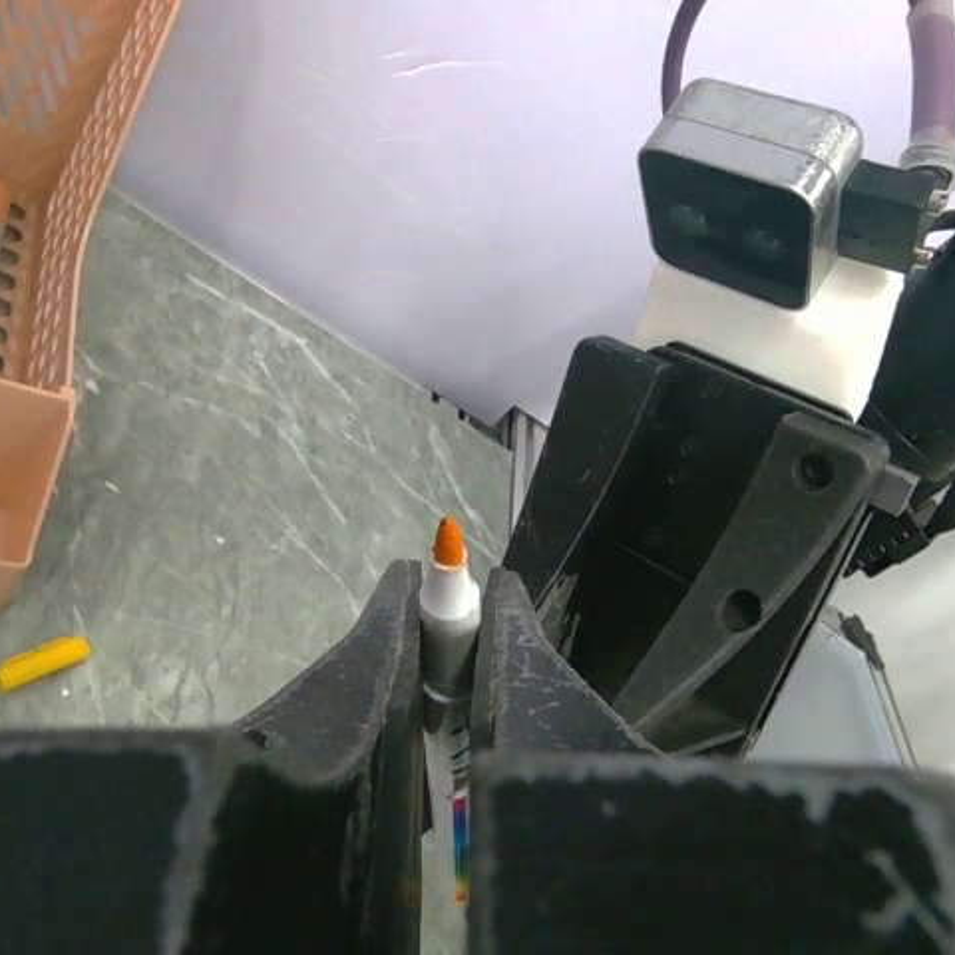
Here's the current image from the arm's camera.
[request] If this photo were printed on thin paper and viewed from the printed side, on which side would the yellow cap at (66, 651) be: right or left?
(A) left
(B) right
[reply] A
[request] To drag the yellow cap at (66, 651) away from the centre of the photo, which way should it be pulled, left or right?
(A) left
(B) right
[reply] A
